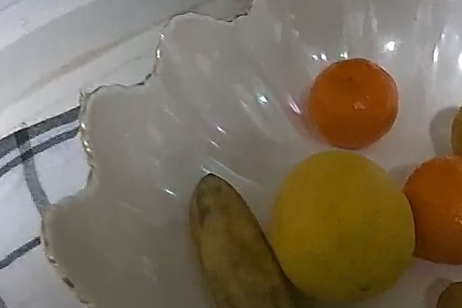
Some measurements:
Q: How far do you reckon the yellow lemon-like fruit at pixel (342, 224) is from the spotted banana at pixel (247, 276)?
A: That's roughly 4.1 cm.
Q: Planning a pinch grasp on the yellow lemon-like fruit at pixel (342, 224): how wide is it?
A: About 5.3 cm, judging by the image.
